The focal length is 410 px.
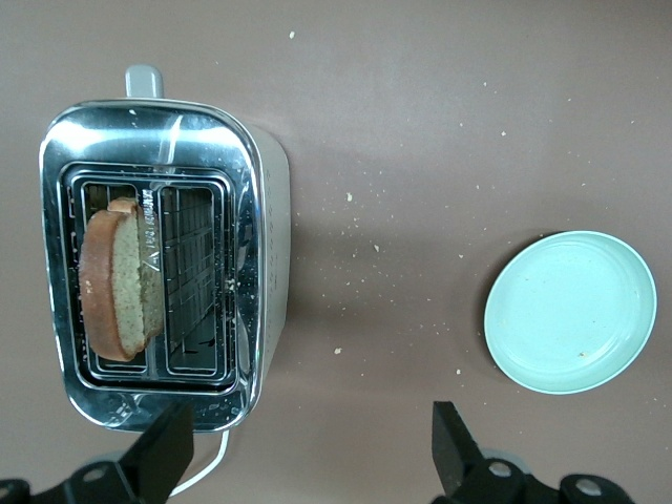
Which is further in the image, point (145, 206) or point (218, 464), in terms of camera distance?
point (218, 464)

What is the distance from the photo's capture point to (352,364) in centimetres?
50.0

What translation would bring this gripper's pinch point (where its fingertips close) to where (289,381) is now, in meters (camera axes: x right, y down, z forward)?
(-0.052, 0.093, 0.341)

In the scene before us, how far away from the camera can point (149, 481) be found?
117 millimetres

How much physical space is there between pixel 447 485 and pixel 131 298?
0.741 ft

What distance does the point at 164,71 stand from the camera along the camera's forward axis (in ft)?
1.402

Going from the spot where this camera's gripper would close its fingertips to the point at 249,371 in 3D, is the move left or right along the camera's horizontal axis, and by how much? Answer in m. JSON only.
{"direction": "left", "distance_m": 0.057}

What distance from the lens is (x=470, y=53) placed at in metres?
0.425

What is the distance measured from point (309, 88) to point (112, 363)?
32.0cm

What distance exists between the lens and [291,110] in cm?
43.6

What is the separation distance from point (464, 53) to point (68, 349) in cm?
45.3

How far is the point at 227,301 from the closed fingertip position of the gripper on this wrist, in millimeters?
146

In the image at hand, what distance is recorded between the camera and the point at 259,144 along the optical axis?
0.297 meters

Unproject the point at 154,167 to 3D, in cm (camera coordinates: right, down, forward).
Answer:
(-12.2, -5.9, 26.8)

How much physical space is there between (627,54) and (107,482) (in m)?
0.557

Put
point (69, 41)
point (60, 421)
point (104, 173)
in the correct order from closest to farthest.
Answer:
1. point (104, 173)
2. point (69, 41)
3. point (60, 421)

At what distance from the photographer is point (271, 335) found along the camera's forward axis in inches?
14.01

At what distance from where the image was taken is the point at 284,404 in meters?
0.512

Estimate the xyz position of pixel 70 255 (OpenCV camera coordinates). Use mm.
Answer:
(-188, -1, 282)

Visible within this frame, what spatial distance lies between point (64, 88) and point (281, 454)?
49.7 cm

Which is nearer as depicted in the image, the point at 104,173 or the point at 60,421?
the point at 104,173

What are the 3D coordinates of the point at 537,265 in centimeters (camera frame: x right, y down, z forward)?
(22.9, 1.0, 46.9)

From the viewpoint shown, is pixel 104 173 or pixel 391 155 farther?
pixel 391 155

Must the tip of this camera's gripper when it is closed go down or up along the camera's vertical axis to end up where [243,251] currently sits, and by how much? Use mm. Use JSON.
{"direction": "up", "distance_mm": 66}

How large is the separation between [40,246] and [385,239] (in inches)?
15.66

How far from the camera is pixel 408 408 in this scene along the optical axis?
514mm

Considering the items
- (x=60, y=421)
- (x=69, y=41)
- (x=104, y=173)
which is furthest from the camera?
(x=60, y=421)
